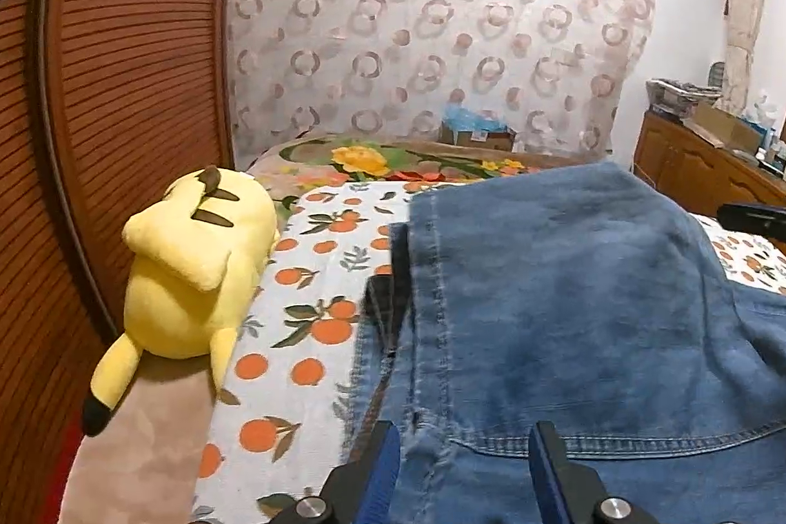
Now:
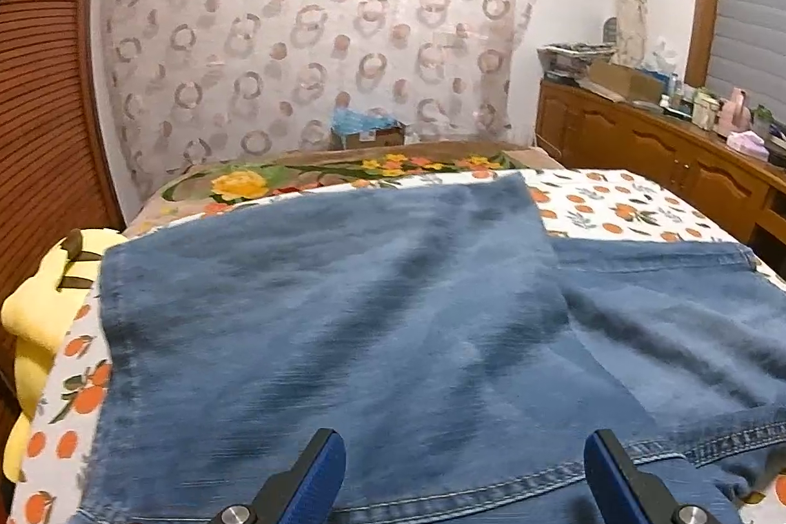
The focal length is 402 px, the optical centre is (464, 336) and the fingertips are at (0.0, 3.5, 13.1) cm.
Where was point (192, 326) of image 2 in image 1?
[511, 256]
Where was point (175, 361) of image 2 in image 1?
[492, 286]
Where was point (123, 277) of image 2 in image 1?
[437, 212]
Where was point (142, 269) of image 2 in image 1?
[456, 208]
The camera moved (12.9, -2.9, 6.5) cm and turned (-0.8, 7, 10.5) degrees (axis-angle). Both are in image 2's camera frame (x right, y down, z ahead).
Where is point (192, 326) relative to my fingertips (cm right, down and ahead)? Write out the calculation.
Same point in image 1: (511, 256)
Lens distortion: too large to triangulate
Estimated depth ≈ 16.4 cm
Right of the camera ≈ -13.3 cm
Down from the camera ≈ -0.5 cm
From the fingertips = (right, down, depth) - fingertips = (-13.3, -0.5, 16.4) - (0.0, 3.5, 13.1) = (-13.3, -4.0, 3.3) cm
Between the fingers? no
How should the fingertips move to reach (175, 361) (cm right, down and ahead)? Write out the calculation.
Same point in image 1: (492, 286)
Lens distortion: too large to triangulate
Estimated depth ≈ 15.7 cm
Right of the camera ≈ -14.0 cm
Down from the camera ≈ 1.2 cm
From the fingertips = (right, down, depth) - fingertips = (-14.0, 1.2, 15.7) - (0.0, 3.5, 13.1) = (-14.0, -2.3, 2.6) cm
Between the fingers? no
